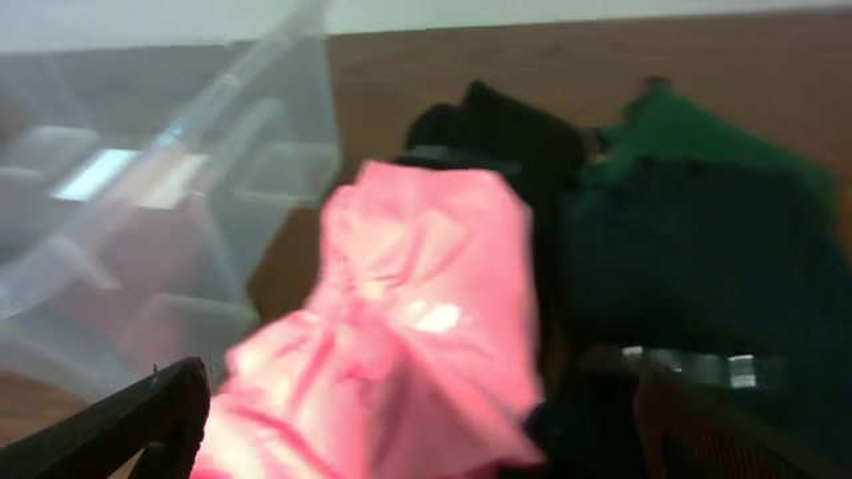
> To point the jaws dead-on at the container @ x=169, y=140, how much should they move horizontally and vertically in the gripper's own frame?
It's 10.3 cm to the left and 3.5 cm up.
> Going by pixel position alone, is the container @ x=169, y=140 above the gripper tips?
Yes.
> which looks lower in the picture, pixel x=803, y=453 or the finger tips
Pixel x=803, y=453 is lower in the picture.
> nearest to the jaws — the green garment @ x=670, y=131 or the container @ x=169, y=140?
It's the container.
